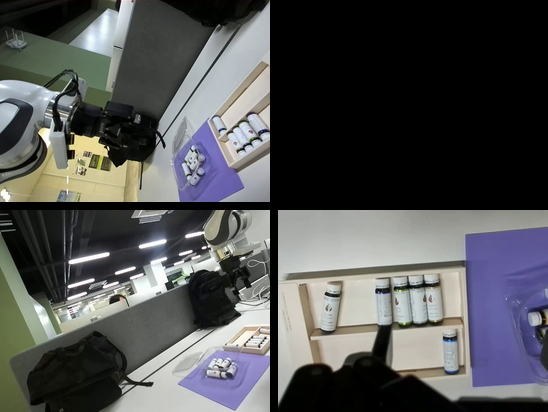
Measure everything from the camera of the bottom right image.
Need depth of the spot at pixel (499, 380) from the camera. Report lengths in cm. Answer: 48.7
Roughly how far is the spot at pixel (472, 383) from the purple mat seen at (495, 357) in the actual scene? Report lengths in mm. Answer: 61
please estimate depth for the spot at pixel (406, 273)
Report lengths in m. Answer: 0.417
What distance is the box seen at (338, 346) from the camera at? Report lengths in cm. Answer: 47.8
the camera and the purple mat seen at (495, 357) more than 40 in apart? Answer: Nope
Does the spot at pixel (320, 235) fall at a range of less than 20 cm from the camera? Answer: Nope
